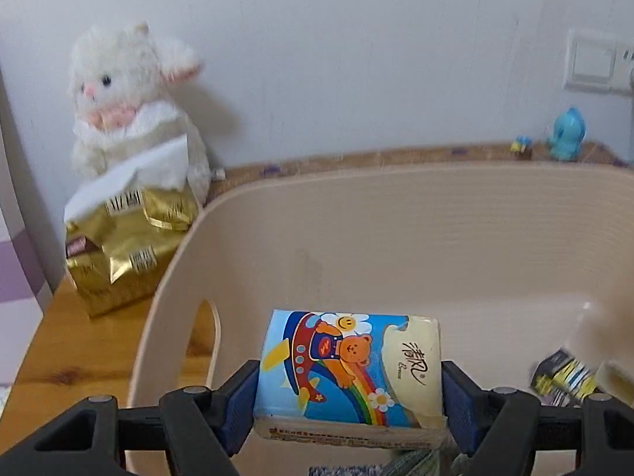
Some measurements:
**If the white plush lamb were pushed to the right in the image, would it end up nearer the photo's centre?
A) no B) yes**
B

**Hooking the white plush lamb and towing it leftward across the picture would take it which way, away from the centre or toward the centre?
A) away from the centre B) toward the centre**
A

